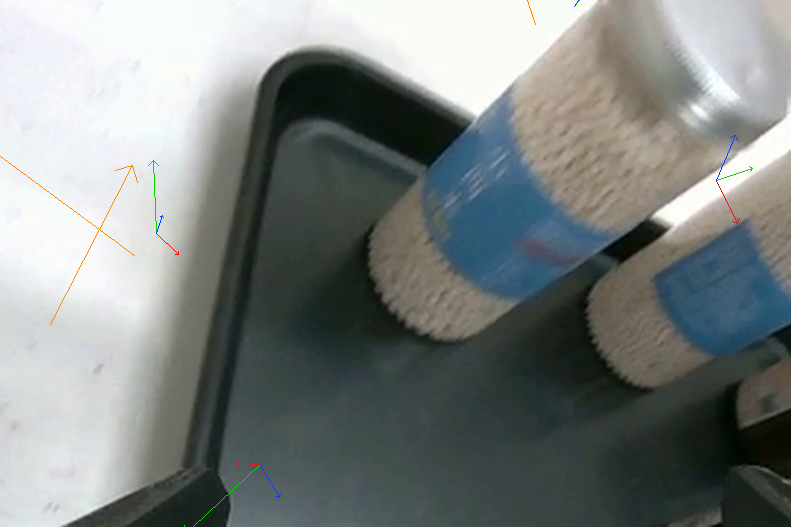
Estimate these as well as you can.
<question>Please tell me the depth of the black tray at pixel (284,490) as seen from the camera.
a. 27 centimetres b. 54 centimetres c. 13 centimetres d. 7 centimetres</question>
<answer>a</answer>
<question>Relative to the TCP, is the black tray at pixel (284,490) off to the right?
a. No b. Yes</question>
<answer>a</answer>
